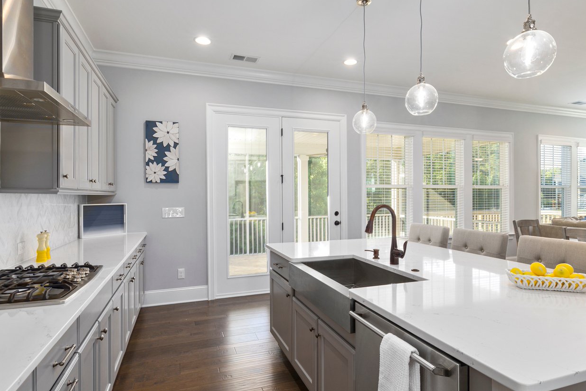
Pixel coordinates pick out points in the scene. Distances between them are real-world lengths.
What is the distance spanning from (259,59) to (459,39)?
2154mm

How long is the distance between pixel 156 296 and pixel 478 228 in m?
5.12

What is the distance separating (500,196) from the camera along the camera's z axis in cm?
583

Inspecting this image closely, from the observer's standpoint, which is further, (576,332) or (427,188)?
(427,188)

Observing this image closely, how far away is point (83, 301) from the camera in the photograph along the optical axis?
145 cm

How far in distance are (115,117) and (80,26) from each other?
3.10 feet

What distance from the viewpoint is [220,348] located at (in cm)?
283

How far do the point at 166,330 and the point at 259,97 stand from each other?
9.47 feet

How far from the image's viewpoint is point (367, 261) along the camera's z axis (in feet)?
7.30

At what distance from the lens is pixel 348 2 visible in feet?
9.32

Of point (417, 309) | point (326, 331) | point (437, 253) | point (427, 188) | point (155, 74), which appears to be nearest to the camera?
point (417, 309)

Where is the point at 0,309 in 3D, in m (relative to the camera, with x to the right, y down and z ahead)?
(-1.13, 0.44, 1.33)

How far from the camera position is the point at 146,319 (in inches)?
139

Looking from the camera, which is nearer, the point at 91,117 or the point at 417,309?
the point at 417,309

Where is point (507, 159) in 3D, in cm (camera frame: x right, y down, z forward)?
(369, -62, 583)

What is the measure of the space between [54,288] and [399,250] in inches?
70.8

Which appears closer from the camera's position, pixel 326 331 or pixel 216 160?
pixel 326 331

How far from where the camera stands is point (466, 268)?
1912 mm

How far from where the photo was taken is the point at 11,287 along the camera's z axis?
1527mm

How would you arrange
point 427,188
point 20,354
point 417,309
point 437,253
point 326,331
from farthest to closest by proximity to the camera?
point 427,188
point 437,253
point 326,331
point 417,309
point 20,354

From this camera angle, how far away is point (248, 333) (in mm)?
3138

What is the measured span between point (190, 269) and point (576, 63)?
5302mm

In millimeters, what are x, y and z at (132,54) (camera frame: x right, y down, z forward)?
(-1785, -1571, 3876)
